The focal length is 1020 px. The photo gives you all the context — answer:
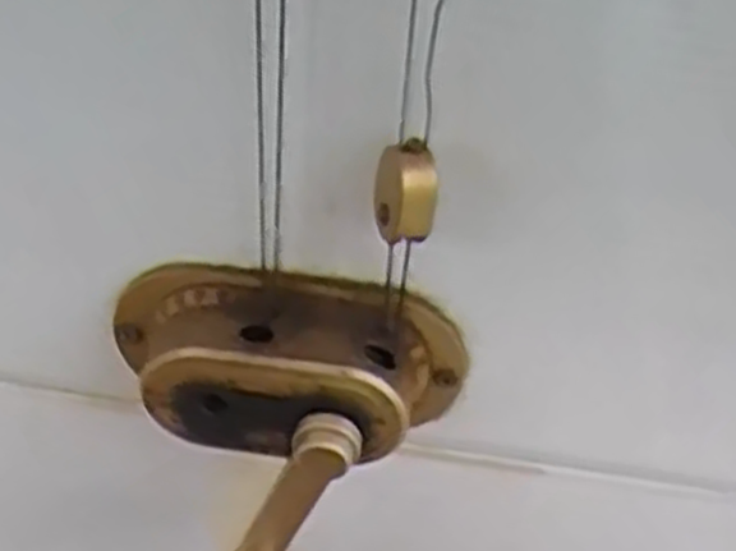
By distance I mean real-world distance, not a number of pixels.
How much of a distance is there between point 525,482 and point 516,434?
27 mm

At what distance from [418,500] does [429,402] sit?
6.0 centimetres

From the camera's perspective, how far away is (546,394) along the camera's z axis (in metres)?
0.412

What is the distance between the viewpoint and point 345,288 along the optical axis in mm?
383

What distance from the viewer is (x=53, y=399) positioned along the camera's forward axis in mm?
437

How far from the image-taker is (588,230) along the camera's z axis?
1.259 feet

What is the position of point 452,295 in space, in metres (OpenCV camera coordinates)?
(0.032, 0.008, 0.384)

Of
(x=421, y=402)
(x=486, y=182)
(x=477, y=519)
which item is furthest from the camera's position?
(x=477, y=519)

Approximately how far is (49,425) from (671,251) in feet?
0.897

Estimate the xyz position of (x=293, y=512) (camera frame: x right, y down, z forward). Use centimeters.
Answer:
(-2.9, 9.1, 39.2)

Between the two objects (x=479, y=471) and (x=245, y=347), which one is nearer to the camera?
(x=245, y=347)

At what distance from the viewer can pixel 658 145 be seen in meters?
0.368

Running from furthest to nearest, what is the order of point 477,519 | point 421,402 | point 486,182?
point 477,519 > point 421,402 > point 486,182

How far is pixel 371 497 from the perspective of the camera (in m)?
0.441

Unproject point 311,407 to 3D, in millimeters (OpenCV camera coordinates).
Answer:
(-20, 47, 366)

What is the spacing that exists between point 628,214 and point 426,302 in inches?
3.26

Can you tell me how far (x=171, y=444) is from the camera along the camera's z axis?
0.439 metres

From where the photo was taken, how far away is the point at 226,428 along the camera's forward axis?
38.3 centimetres

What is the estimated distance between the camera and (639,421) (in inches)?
16.25

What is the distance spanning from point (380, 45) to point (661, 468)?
210 mm

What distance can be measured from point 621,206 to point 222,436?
0.173 metres

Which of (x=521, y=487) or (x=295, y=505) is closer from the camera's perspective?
(x=295, y=505)
